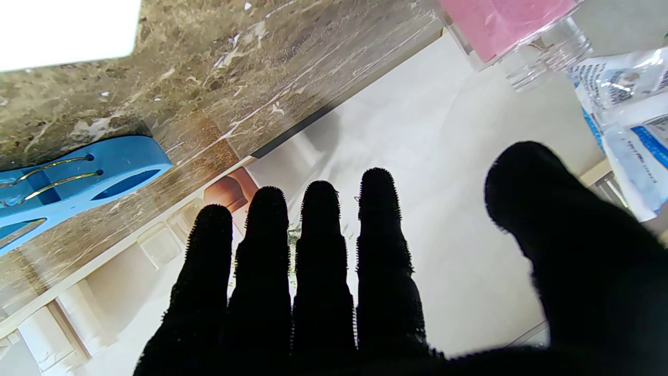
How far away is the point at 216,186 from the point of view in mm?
565

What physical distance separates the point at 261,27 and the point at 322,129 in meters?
0.431

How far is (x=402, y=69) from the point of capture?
62.2cm

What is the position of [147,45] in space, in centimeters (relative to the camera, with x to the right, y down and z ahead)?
(-8.8, -7.0, 14.1)

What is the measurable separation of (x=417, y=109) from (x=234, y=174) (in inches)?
16.30

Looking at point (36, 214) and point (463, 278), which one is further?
point (463, 278)

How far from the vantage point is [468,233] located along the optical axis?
62.2cm

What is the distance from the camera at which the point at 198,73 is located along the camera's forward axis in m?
0.188

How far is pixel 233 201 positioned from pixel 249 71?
1.287ft

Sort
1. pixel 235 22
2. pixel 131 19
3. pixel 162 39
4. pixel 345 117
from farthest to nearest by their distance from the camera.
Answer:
1. pixel 345 117
2. pixel 235 22
3. pixel 162 39
4. pixel 131 19

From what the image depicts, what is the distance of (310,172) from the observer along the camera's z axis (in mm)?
616

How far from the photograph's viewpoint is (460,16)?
7.25 inches

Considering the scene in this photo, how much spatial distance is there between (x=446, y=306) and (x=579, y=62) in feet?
1.853

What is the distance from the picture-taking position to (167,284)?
1.930 feet

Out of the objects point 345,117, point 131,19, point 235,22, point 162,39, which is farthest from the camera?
point 345,117

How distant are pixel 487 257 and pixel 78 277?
2.619 ft

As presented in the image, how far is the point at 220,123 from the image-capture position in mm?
286

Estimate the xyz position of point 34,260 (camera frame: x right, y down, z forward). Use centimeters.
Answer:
(-31.8, 8.1, 30.7)

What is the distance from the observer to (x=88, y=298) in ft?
1.804

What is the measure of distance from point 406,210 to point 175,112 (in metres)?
0.516

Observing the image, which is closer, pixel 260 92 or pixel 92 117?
pixel 92 117

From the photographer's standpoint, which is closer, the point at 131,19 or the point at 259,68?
the point at 131,19

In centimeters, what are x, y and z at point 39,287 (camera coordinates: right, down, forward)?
(-41.3, 14.6, 40.5)
